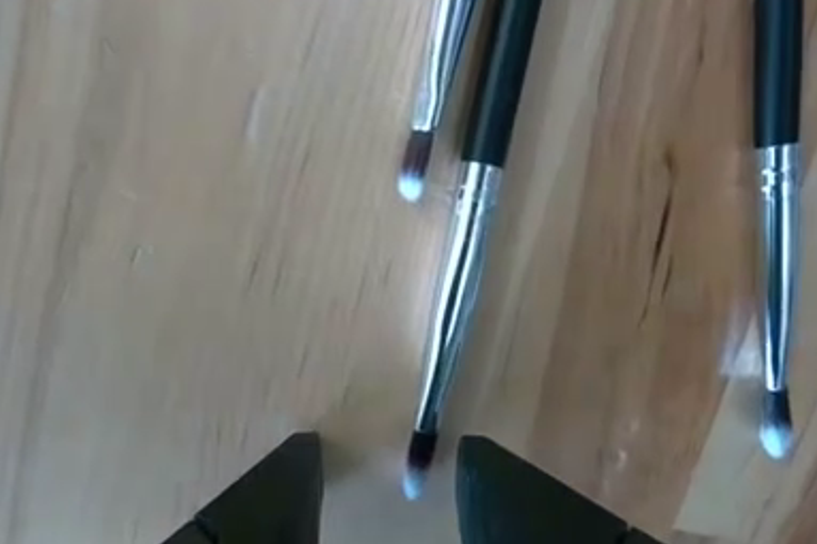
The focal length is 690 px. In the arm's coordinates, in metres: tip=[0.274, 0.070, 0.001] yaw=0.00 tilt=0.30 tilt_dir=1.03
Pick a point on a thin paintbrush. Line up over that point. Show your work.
Thin paintbrush: at (483, 146)
Where the gripper would land: (392, 477)
Error right in the image: about 0.010 m
Error up in the image: about 0.050 m
Image right, in the arm's axes = (cos(yaw), sin(yaw)) = (cos(0.00), sin(0.00)) = (1.000, 0.000)
Image up, in the arm's axes = (-sin(yaw), cos(yaw)) = (0.000, 1.000)
Move = error right * image right + error up * image up = 0.010 * (1.000, 0.000) + 0.050 * (0.000, 1.000) = (0.010, 0.050) m
Goal = tip + move = (0.274, 0.070) + (0.010, 0.050) = (0.284, 0.120) m
Distance to move = sqrt(0.010^2 + 0.050^2) = 0.051 m
Lined up before the move (within 0.02 m)? 0.051 >= 0.02, so no
